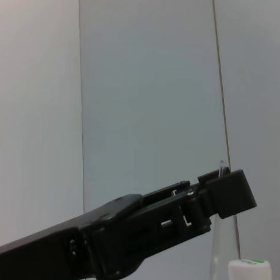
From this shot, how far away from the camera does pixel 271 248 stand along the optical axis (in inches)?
19.92

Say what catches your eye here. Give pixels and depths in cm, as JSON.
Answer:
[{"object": "bottle cap", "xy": [250, 271], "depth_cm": 27.1}]

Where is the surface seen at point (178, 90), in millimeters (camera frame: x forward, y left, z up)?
(650, -70, 92)

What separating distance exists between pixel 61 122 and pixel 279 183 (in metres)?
0.502

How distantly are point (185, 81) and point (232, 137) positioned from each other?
14.2 cm

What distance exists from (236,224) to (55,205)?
408 mm

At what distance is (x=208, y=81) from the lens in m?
0.603

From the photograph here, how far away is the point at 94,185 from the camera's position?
80.7 cm

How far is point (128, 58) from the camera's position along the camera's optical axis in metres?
0.757

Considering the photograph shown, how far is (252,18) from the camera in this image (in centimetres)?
55.6

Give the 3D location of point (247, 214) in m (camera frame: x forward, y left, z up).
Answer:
(0.535, -0.161, -0.111)

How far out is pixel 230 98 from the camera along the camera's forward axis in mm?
572

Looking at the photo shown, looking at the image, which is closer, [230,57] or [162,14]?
[230,57]

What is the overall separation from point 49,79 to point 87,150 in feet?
0.613

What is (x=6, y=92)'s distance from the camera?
0.734m

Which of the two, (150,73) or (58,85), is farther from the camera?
(58,85)

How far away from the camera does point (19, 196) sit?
726 millimetres

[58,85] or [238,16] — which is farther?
[58,85]
